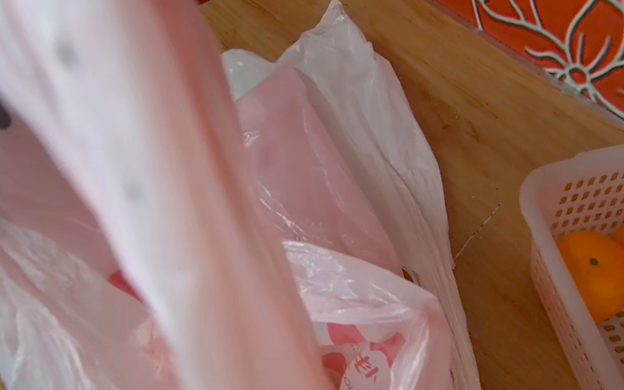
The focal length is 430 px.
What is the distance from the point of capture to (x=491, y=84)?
0.57 metres

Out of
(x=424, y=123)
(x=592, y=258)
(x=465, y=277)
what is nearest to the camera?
(x=592, y=258)

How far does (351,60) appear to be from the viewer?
48.6cm

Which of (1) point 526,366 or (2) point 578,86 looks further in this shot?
(2) point 578,86

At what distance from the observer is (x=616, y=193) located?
1.207 feet

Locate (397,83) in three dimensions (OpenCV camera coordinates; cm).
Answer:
(9.1, -10.7, 46.2)

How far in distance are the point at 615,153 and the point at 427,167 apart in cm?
16.1

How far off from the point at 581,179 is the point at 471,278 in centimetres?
12.8

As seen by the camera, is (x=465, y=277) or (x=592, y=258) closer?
(x=592, y=258)

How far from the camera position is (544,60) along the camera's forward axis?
59.3 centimetres

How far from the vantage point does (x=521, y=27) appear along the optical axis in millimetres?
604

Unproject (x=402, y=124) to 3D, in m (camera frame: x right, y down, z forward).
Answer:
(0.094, -0.066, 0.448)

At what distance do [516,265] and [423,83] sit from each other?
0.27 meters

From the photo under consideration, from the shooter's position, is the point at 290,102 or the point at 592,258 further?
the point at 290,102

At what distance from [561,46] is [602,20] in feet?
0.19

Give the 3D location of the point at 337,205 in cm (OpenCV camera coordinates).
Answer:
(2.6, 1.1, 42.5)

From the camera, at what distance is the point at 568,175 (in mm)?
348

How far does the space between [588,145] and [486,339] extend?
272 mm

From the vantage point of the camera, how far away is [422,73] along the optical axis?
1.945 feet

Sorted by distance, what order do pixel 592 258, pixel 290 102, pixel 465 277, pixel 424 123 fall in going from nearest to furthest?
pixel 592 258 < pixel 465 277 < pixel 290 102 < pixel 424 123

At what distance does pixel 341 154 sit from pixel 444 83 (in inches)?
8.47

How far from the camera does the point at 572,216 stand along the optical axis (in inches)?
14.81

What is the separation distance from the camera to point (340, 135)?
465 millimetres
